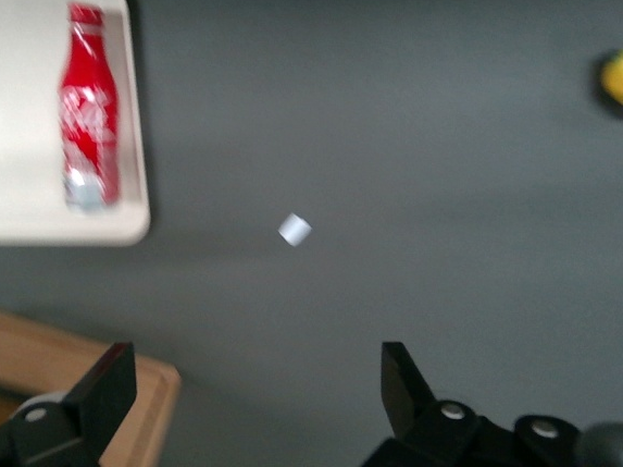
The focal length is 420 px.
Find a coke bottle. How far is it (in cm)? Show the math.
Location: (87, 86)
Endpoints: (86, 4), (89, 209)
Apparent size = √((89 - 86)² + (209 - 4)²) = 205 px
Real size ≈ 18.5 cm
Distance = focal length · real size / apparent size = 420 · 18.5 / 205 = 37.9 cm
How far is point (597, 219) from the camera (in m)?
0.462
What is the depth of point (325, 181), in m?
0.444
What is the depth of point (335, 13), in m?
0.391
